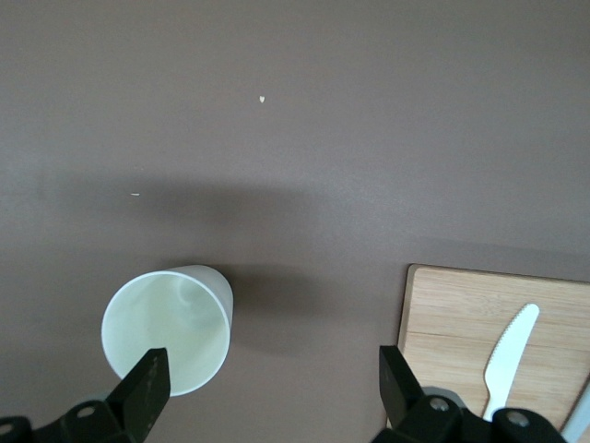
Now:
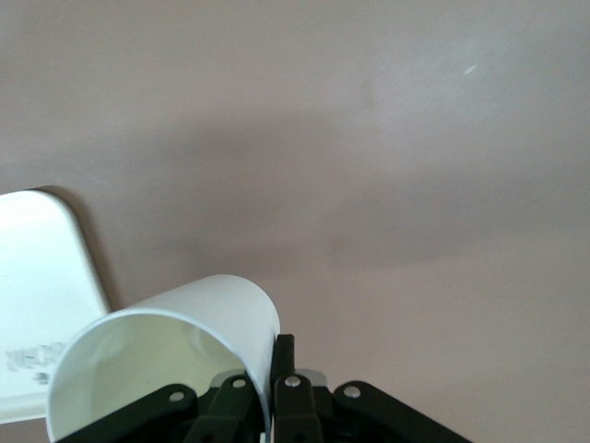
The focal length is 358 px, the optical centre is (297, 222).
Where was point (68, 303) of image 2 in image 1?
out of view
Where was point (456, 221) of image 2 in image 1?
[96, 337]
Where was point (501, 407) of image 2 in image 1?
out of view
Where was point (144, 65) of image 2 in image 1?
out of view
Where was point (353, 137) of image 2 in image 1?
[13, 225]
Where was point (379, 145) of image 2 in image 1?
[36, 240]
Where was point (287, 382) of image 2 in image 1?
on the gripper
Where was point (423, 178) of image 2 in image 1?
[72, 284]
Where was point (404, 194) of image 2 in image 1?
[50, 294]
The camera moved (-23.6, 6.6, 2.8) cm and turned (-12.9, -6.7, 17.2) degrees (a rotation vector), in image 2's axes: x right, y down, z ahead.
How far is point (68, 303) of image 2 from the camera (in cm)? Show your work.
Same point in image 1: out of view, so can't triangulate
Depth by eye ≈ 32.6 cm
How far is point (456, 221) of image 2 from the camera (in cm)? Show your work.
Same point in image 1: (96, 337)
Lens distortion: small
Corrected for the turn = (96, 337) rotated by (12.9, 6.7, -17.2) degrees = (183, 292)
Disparity in x = 183 - 456 = -273 px
Pixels from centre = 183 - 297 = -114 px
Depth = (focal length * move right - pixels from centre * move ahead) / disparity = (358 * (-23.6) - (-114) * 2.8) / (-273) = (-8448.8 - (-319.2)) / (-273) = -8129.6 / (-273) = 29.8 cm
